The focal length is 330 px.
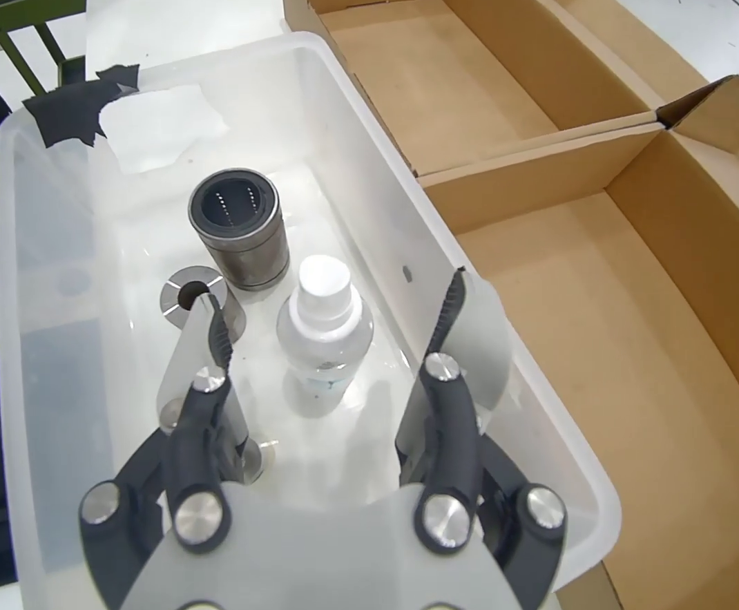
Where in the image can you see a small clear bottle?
(322, 349)

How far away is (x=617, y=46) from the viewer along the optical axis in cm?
41.6

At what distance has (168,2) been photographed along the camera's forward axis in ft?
1.177

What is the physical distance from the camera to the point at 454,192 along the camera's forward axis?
215 millimetres

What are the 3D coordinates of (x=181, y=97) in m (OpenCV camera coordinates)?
(-0.117, -0.129, 0.187)

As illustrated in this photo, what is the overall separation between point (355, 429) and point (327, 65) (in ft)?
0.733

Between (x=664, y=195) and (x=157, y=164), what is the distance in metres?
0.384

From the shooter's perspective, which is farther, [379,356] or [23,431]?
[379,356]

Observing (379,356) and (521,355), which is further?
(379,356)

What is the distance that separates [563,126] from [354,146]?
0.244 m

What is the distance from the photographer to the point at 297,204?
0.864ft

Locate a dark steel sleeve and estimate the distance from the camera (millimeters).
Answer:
(238, 230), 170 millimeters

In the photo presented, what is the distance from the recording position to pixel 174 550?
2.03 inches

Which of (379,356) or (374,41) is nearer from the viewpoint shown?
(379,356)

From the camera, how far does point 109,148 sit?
0.192 metres

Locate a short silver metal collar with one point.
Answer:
[195,293]

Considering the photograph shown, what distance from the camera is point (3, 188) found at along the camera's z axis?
13.6 cm

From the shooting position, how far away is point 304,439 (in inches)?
8.09

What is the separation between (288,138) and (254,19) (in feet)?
0.797

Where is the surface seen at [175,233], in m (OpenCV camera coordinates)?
(-0.153, -0.056, 0.242)
